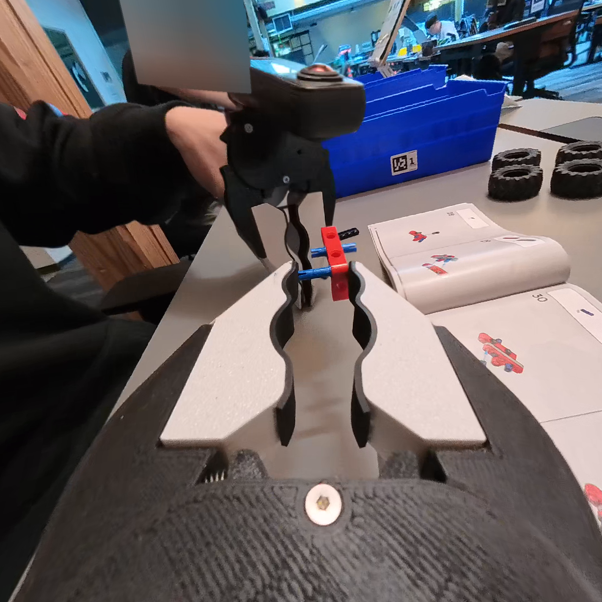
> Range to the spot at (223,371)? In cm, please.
about 8.0 centimetres
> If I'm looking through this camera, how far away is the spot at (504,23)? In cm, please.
about 300.7 centimetres
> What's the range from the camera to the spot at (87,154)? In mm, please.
about 310 millimetres
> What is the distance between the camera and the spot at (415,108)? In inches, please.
about 15.8 inches
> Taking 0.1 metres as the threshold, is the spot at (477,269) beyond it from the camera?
yes
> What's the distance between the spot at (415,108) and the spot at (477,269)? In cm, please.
about 30.0 centimetres
